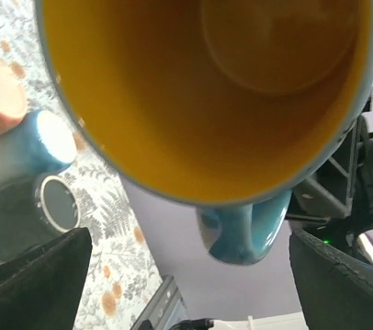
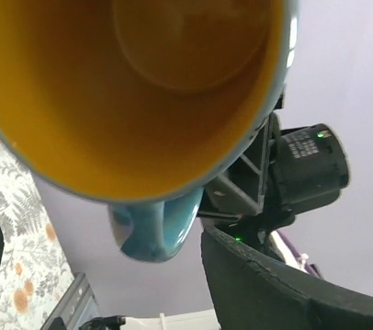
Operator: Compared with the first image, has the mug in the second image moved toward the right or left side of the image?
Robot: left
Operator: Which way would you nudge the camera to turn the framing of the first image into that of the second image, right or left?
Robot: right
